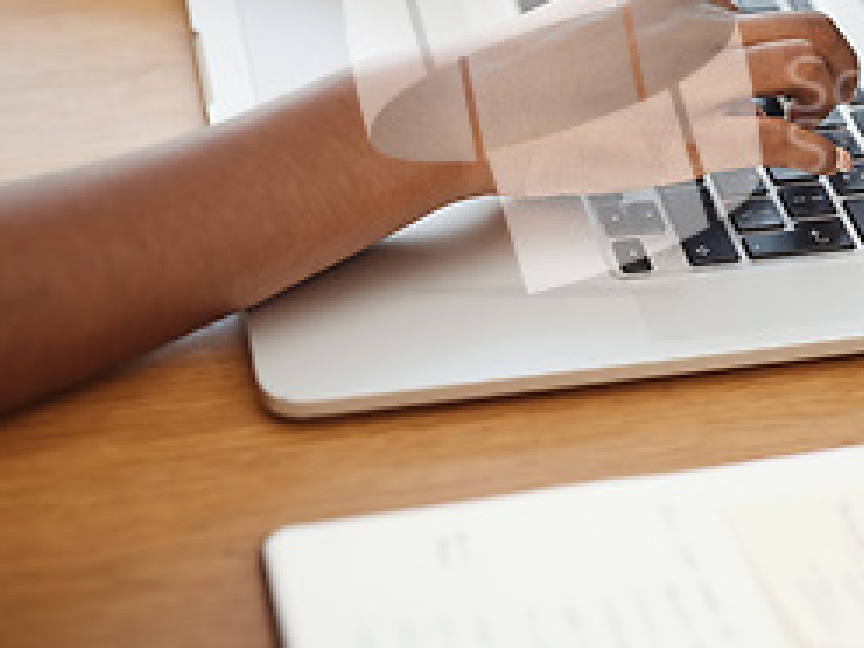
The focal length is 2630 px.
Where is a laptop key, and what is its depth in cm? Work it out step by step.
Position in the image: (799, 239)
Endpoints: (746, 250), (851, 236)
Span in the image = sqrt((851 - 746)**2 + (250 - 236)**2) = 106 px
Real span ~ 3.7 cm
Depth = focal length * real span / span in the image = 2630 * 3.7 / 106 = 91.8 cm
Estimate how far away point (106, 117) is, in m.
0.950
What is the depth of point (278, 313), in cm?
86.7
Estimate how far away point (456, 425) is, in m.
0.845
